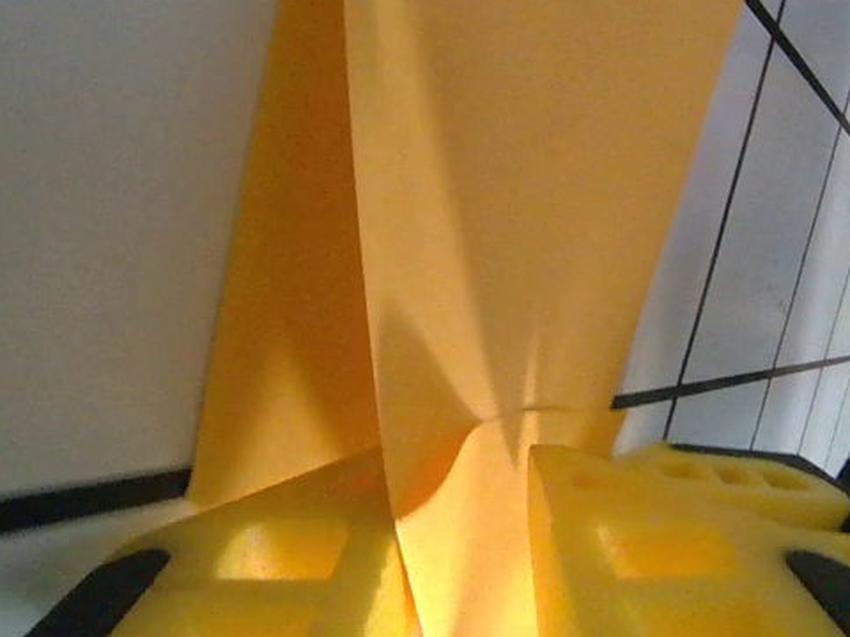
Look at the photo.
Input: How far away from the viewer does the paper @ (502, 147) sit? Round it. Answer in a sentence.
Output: In camera coordinates, the paper @ (502, 147) has a depth of 4 inches.
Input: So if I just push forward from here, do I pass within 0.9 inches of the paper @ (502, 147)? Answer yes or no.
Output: No.
